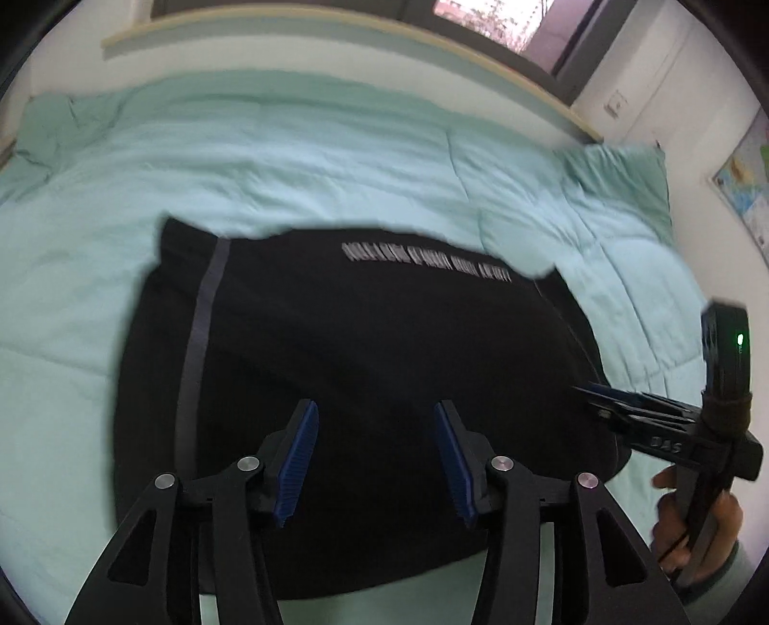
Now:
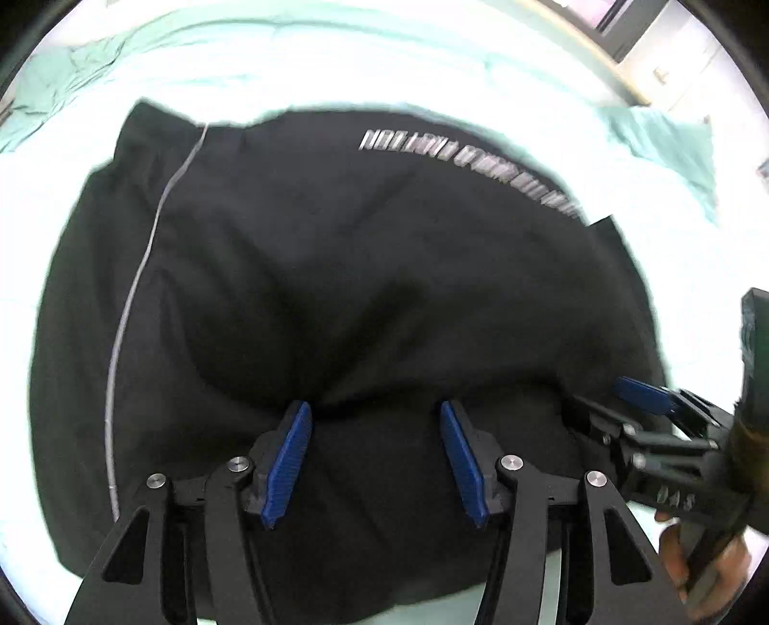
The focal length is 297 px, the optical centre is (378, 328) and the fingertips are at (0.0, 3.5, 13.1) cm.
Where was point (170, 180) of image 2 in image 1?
[203, 278]
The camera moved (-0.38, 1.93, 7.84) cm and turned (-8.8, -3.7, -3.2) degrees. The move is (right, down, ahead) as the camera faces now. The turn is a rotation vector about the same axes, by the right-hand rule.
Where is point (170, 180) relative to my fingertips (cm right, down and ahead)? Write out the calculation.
Same point in image 1: (203, 278)
Lens distortion: too large to triangulate
Depth by eye ≈ 15.0 cm
Right of the camera ≈ -14.6 cm
Down from the camera ≈ -10.4 cm
From the fingertips = (right, down, depth) - fingertips = (-14.6, -10.4, 15.0) - (0.0, 3.5, 13.1) = (-14.6, -13.9, 1.9) cm
Between the fingers? no
